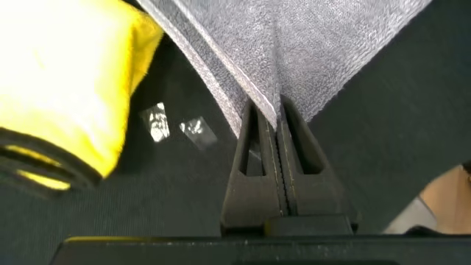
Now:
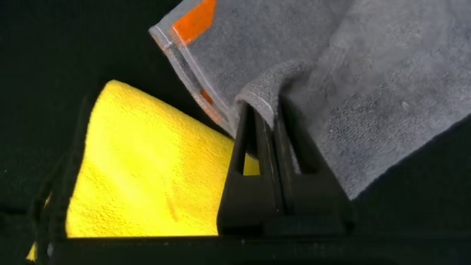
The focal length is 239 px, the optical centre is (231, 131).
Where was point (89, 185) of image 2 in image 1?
out of view
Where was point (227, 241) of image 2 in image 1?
on the gripper
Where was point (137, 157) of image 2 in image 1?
out of view
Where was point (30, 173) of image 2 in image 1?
out of view
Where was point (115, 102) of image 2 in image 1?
out of view
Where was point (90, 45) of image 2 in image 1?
out of view
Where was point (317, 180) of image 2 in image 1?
on the gripper
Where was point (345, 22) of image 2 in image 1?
out of view
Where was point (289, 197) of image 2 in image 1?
on the gripper
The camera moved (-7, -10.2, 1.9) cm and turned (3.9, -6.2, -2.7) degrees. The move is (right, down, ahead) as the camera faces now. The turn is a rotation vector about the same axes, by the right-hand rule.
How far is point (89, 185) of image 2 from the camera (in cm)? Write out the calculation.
Match in image 1: out of view, so can't triangulate
Depth ≈ 15.3 cm
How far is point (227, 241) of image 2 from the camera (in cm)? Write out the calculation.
Match in image 1: it moves with the camera, so can't triangulate
Depth ≈ 5.6 cm
